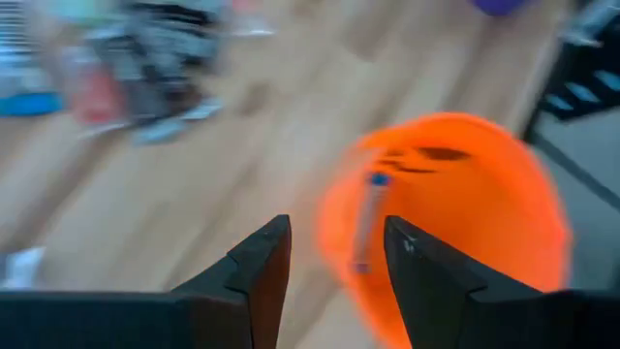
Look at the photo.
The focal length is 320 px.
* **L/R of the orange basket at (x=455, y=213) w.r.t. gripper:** Right
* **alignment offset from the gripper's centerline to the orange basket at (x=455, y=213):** Right: 10.6 cm, then down: 5.9 cm
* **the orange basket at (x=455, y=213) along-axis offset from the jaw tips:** 13.2 cm
